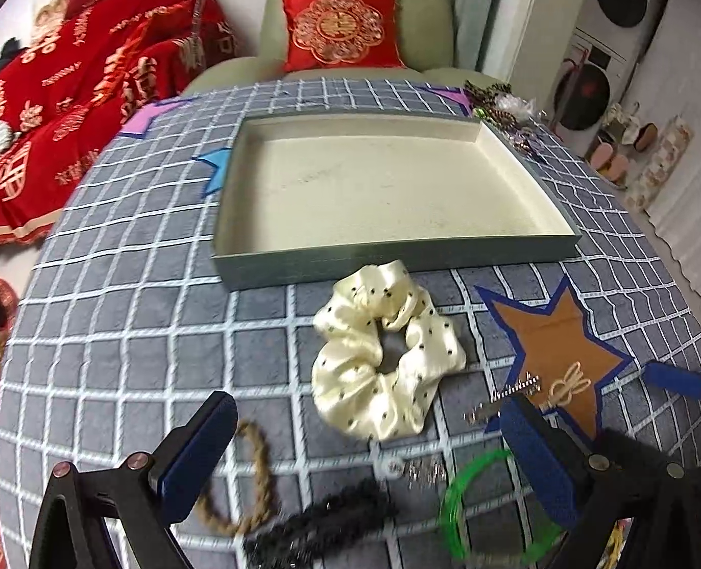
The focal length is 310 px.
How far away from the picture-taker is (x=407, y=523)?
124mm

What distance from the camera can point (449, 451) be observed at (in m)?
0.148

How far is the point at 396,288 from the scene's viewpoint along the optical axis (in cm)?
15.1

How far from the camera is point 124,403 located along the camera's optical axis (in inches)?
5.87

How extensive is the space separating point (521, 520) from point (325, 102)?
1.662ft

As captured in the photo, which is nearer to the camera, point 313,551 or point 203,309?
point 313,551

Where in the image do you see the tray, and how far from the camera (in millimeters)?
[396,193], 271 millimeters

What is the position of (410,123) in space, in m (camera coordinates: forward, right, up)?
(0.333, 0.068, 0.191)

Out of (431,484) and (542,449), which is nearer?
(542,449)

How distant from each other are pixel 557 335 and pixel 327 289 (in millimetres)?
173

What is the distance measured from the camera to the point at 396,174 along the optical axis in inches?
11.37

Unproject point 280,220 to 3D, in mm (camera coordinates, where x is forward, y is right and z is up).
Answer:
(242, -56, 51)

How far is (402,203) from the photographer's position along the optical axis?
0.262m

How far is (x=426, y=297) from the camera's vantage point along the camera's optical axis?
0.171m

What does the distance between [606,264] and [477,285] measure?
0.178 metres

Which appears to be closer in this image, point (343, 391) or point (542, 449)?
point (542, 449)

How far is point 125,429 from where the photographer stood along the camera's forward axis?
14.0cm

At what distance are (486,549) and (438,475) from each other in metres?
0.055
